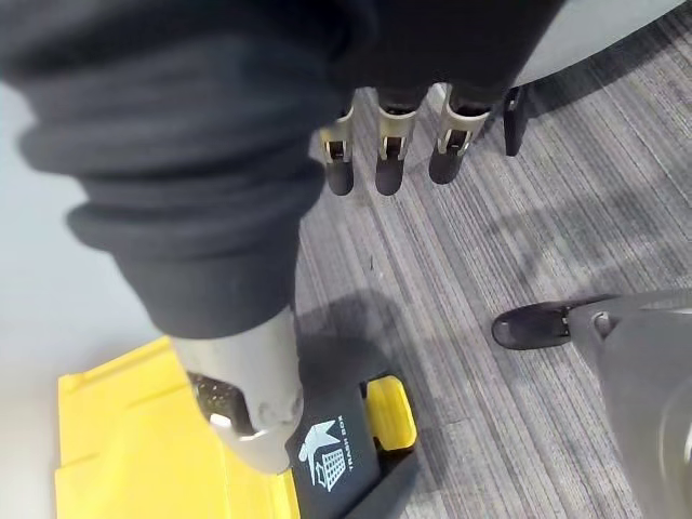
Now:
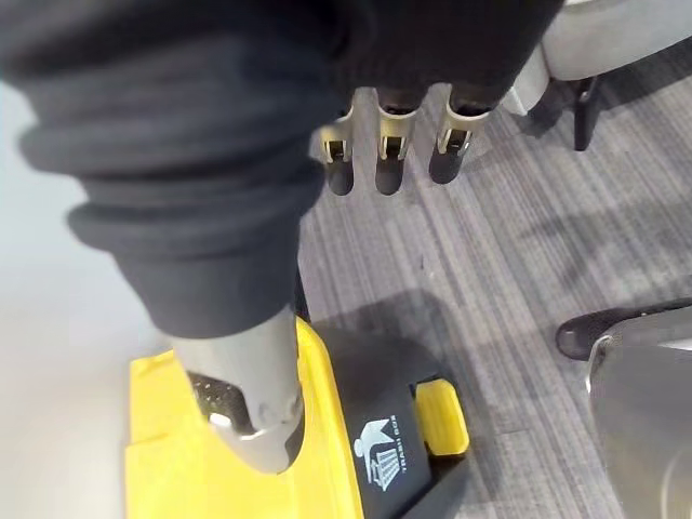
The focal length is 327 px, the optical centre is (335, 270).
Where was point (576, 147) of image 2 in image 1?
[508, 152]
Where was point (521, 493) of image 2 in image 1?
[465, 479]
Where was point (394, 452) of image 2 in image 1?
[340, 452]
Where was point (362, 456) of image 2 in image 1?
[306, 460]
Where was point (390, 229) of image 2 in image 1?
[341, 230]
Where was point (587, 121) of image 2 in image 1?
[516, 128]
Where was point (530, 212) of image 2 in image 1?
[468, 213]
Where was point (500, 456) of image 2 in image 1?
[445, 446]
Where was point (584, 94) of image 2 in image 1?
[512, 103]
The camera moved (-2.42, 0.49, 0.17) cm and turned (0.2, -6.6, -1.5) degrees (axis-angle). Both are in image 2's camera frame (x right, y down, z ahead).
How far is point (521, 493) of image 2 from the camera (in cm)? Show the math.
Match in image 1: (465, 479)
Lens distortion: small
Without the rotation = (465, 479) rotated by (-0.2, 6.6, 1.5) degrees = (505, 496)
Disparity in x = 505 - 521 = -16 px
Pixels from centre = 505 - 335 = 170 px
Depth = (focal length × move right - pixels from centre × move ahead) / disparity = (327 × (-2.42) - 170 × 0.17) / (-16) = (-791.34 - 28.9) / (-16) = -820.24 / (-16) = 51.3 cm
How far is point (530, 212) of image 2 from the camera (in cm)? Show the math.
Match in image 1: (468, 213)
Lens distortion: small
Without the rotation = (468, 213) rotated by (-0.2, 6.6, 1.5) degrees = (516, 215)
Disparity in x = 516 - 530 = -14 px
Pixels from centre = 516 - 335 = 181 px
Depth = (focal length × move right - pixels from centre × move ahead) / disparity = (327 × (-2.42) - 181 × 0.17) / (-14) = (-791.34 - 30.77) / (-14) = -822.11 / (-14) = 58.7 cm
